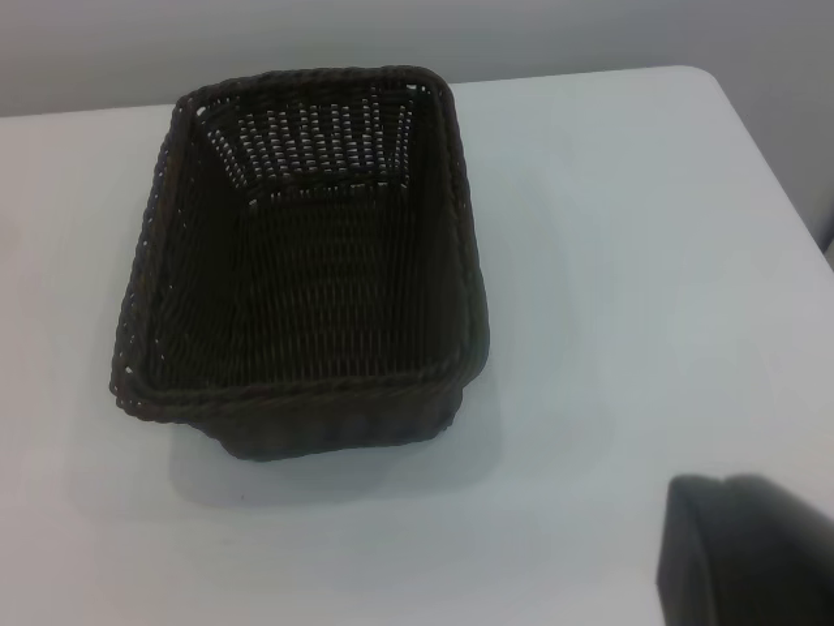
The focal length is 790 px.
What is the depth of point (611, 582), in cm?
42.8
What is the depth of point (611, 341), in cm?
53.9
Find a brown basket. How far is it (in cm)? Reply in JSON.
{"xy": [305, 303], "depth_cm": 54.5}
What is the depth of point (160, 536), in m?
0.457
